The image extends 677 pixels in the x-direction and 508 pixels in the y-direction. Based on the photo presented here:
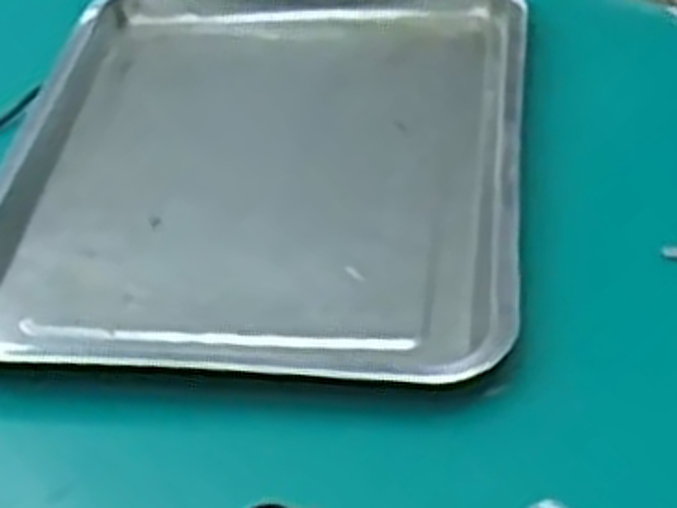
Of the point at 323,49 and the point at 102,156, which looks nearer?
the point at 102,156

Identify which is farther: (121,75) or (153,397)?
(121,75)

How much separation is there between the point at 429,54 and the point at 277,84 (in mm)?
97

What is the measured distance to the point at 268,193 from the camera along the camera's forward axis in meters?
0.782

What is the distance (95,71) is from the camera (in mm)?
868

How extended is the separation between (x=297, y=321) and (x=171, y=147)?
0.184 m

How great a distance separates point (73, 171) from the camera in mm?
787

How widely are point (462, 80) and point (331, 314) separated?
0.230m

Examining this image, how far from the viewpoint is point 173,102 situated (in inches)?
33.47

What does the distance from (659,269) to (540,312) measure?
0.217 ft

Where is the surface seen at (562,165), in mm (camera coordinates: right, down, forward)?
(121, -47, 751)

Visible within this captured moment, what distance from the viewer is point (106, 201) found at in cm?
76.7

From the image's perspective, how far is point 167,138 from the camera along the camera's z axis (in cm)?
82.3

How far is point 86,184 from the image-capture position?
779 millimetres

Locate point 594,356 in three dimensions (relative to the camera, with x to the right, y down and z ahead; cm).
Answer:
(12.1, 4.9, 65.7)

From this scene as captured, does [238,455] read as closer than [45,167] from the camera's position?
Yes

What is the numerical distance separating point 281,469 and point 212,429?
38 mm

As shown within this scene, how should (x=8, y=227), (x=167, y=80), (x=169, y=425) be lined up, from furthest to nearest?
1. (x=167, y=80)
2. (x=8, y=227)
3. (x=169, y=425)

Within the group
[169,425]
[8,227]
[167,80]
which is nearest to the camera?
[169,425]

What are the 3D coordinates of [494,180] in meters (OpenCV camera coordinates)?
(0.081, -0.038, 0.728)

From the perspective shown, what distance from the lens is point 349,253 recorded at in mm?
727

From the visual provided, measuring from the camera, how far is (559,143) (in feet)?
2.516

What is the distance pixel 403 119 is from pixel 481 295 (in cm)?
19.6
